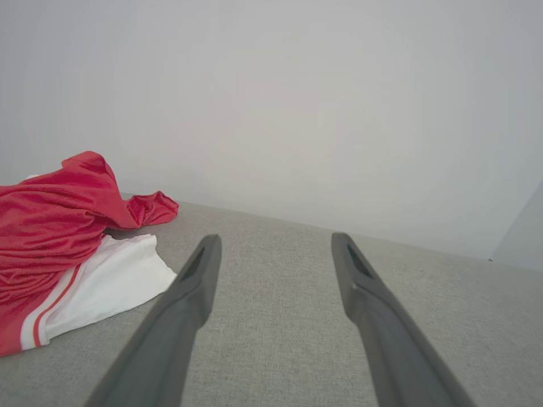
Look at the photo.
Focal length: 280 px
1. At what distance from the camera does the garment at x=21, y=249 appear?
Approximately 0.242 m.
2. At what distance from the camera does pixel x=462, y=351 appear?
Approximately 0.255 m.
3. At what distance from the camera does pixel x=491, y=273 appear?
Approximately 0.369 m.
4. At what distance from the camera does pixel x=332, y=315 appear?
Approximately 0.272 m.
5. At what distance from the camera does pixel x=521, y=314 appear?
Approximately 0.306 m.
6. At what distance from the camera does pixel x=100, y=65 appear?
Approximately 0.479 m.
